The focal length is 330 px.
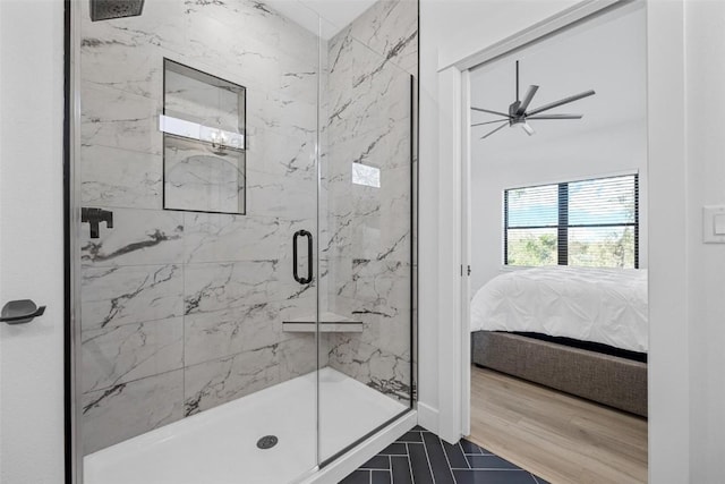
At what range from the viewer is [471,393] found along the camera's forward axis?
2383 millimetres

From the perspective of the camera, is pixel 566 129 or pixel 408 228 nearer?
pixel 408 228

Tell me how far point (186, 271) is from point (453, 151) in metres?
1.69

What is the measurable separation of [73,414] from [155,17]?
1.91 meters

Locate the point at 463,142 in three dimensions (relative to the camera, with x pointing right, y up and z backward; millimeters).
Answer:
(567, 557, -1830)

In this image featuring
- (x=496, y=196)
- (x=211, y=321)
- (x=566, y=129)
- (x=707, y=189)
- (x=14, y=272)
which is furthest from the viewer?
(x=496, y=196)

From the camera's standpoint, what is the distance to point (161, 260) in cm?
183

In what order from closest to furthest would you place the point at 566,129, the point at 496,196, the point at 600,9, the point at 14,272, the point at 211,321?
1. the point at 14,272
2. the point at 600,9
3. the point at 211,321
4. the point at 566,129
5. the point at 496,196

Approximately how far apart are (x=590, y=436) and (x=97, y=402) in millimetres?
2587

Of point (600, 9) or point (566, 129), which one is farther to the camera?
point (566, 129)

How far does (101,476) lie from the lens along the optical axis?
1.51 m

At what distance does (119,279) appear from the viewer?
65.9 inches

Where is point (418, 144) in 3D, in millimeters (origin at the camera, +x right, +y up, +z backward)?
(344, 598, -2008)

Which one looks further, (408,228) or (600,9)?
(408,228)

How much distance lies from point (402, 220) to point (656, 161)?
1214 mm

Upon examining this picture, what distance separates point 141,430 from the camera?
5.75ft

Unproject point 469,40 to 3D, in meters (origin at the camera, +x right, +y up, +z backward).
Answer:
(0.56, 1.05, -1.71)

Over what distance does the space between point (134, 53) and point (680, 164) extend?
97.0 inches

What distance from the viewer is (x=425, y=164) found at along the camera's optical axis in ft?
6.45

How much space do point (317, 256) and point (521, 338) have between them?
1693 mm

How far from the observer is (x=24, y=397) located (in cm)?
83

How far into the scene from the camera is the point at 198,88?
1.97 metres

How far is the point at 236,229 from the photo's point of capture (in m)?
2.15
